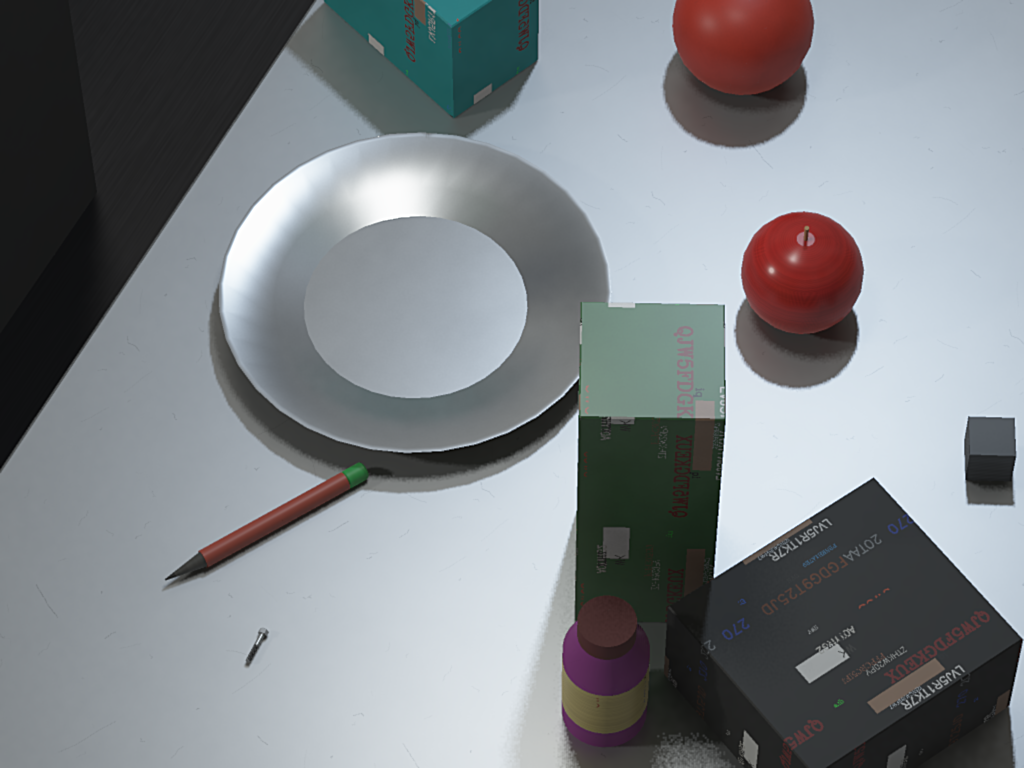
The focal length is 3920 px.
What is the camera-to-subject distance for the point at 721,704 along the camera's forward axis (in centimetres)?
200.4

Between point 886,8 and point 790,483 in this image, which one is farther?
point 886,8

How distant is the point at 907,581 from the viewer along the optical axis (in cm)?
200.5

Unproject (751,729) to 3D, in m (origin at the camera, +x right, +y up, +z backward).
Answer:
(0.121, -0.175, -1.985)

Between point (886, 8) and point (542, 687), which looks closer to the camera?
point (542, 687)

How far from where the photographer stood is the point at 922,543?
2.018 metres

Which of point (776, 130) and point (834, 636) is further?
point (776, 130)

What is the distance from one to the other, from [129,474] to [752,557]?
13.85 inches

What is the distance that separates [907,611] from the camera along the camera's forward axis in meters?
1.995

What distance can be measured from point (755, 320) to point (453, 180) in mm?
191

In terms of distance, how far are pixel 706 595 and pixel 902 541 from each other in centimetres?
10.7

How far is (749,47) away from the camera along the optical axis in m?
2.216

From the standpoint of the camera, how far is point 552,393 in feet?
6.991

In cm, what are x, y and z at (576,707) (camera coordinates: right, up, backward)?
(3.3, -16.6, -200.7)

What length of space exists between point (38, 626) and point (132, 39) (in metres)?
1.190

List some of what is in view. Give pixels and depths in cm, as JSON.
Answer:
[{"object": "bottle", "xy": [605, 673], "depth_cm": 197.5}, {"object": "pen", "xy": [274, 519], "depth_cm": 209.8}]

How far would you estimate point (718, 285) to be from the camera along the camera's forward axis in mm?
2195

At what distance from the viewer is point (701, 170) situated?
2.241 m
